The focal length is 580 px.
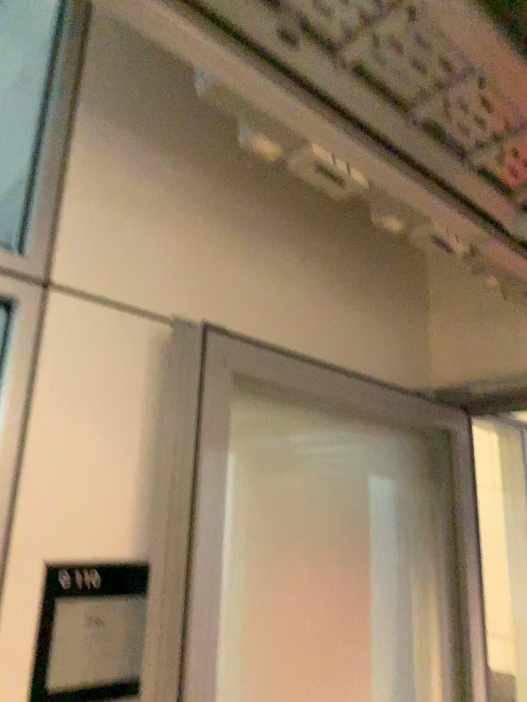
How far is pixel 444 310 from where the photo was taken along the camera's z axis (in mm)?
1727

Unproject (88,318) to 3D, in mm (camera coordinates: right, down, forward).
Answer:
(-305, -44, 1021)

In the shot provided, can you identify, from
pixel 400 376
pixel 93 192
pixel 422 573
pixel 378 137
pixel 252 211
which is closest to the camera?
pixel 378 137

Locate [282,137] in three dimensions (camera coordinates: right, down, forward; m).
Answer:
(0.03, -0.32, 0.92)

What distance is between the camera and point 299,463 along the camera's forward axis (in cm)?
131

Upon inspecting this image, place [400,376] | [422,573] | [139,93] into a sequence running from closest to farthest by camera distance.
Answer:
[139,93] → [422,573] → [400,376]

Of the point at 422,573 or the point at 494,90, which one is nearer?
the point at 494,90

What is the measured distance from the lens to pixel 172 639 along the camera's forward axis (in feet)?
2.79

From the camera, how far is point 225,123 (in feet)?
4.36

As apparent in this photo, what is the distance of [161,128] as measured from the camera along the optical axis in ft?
3.98

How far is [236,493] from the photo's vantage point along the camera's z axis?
1.16m

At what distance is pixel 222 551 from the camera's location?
1107 mm

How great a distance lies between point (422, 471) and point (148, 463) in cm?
89

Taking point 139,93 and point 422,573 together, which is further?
point 422,573

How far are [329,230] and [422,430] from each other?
0.63 metres

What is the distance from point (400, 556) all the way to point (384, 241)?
0.87m

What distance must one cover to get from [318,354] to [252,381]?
0.23 metres

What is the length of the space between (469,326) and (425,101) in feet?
3.16

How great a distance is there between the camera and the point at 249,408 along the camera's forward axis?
1248 millimetres

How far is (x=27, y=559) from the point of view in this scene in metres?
0.88

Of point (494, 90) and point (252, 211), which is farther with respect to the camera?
point (252, 211)

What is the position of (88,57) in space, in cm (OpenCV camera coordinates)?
(-33, -53, 109)

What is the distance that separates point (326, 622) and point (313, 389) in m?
0.51
